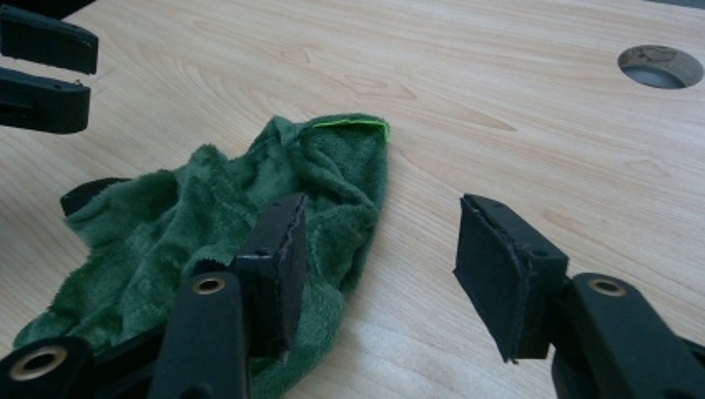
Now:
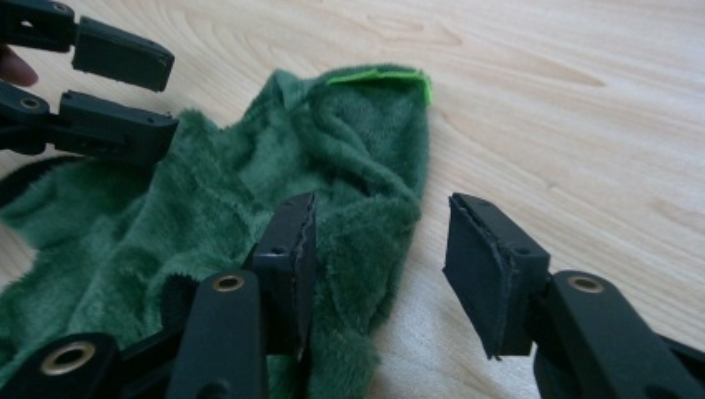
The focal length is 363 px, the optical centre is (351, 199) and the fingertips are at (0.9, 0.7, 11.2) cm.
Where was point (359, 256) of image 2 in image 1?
[334, 241]
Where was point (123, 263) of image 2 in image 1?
[163, 253]
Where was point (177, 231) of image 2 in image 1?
[200, 233]
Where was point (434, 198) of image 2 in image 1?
[391, 210]
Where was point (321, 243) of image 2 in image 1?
[309, 235]
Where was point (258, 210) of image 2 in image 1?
[259, 217]
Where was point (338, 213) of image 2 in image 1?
[320, 215]
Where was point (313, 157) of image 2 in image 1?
[302, 180]
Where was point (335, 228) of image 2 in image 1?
[318, 225]
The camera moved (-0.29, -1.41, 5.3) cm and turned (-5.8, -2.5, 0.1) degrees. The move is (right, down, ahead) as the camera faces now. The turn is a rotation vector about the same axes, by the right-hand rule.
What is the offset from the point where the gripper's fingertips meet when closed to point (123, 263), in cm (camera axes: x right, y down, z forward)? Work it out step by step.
In image 1: (163, 253)
Lens distortion: small
Without the rotation = (163, 253) rotated by (5.8, 2.5, -0.1) degrees = (184, 215)
Shift in x = 184 - 123 = 61 px
Pixels from centre = 184 - 351 = -167 px
Depth = (focal length * move right - pixels from centre * move ahead) / shift = (363 * (-0.29) - (-167) * 5.3) / 61 = (-105.27 - (-885.1)) / 61 = 779.83 / 61 = 12.8 cm
Right of the camera = (x - centre x) * depth / focal length = (123 - 351) * 12.8 / 363 = -8.0 cm
Down from the camera = (y - centre y) * depth / focal length = (263 - 199) * 12.8 / 363 = 2.3 cm
Offset = (right, down, depth) - fingertips = (-8.0, 2.3, 12.8) - (0.9, 0.7, 11.2) = (-8.9, 1.6, 1.6) cm
Between the fingers? no
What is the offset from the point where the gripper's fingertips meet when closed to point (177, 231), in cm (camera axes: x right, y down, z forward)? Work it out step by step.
In image 1: (200, 233)
Lens distortion: small
Without the rotation = (200, 233) rotated by (5.8, 2.5, -0.1) degrees = (219, 196)
Shift in x = 219 - 177 = 42 px
Pixels from centre = 219 - 351 = -132 px
Depth = (focal length * move right - pixels from centre * move ahead) / shift = (363 * (-0.29) - (-132) * 5.3) / 42 = (-105.27 - (-699.6)) / 42 = 594.33 / 42 = 14.2 cm
Right of the camera = (x - centre x) * depth / focal length = (177 - 351) * 14.2 / 363 = -6.8 cm
Down from the camera = (y - centre y) * depth / focal length = (231 - 199) * 14.2 / 363 = 1.3 cm
Offset = (right, down, depth) - fingertips = (-6.8, 1.3, 14.2) - (0.9, 0.7, 11.2) = (-7.7, 0.6, 3.0) cm
Between the fingers? no
